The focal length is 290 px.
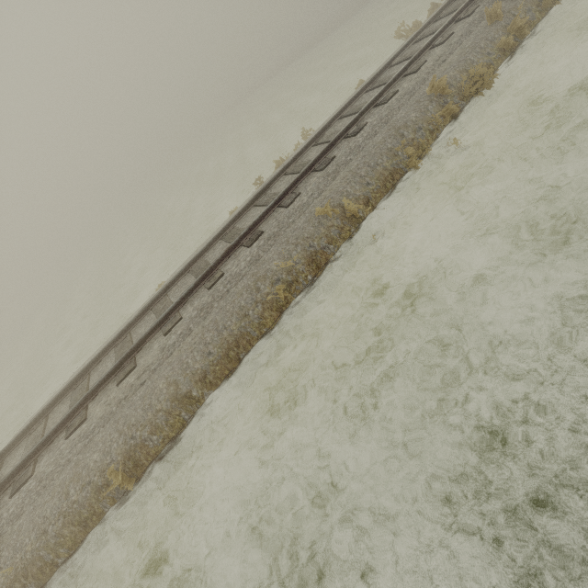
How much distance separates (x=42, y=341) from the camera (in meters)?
20.6

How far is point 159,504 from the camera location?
5273 mm

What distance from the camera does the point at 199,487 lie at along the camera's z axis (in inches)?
201

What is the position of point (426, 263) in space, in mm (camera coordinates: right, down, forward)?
(2445, -567, 5414)

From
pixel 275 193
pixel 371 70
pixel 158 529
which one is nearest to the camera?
pixel 158 529

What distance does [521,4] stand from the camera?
25.5ft

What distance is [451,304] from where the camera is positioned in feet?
15.1

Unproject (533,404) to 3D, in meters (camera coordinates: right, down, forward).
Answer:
(2.64, 1.22, 3.24)

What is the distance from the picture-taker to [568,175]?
4.88m

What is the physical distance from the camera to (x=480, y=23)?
848 centimetres

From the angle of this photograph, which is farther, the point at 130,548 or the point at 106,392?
the point at 106,392

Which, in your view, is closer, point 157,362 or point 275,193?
point 157,362

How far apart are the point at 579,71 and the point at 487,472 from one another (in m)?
8.41

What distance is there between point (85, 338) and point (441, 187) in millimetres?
17234

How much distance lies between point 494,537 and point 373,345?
2.64 m

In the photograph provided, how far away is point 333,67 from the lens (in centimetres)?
2375

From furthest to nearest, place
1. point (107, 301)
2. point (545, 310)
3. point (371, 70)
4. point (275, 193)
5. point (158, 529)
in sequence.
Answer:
point (107, 301) > point (371, 70) > point (275, 193) > point (158, 529) > point (545, 310)

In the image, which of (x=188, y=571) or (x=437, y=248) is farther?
(x=437, y=248)

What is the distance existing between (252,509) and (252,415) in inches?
58.1

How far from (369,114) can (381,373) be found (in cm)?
752

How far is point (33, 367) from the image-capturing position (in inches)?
700
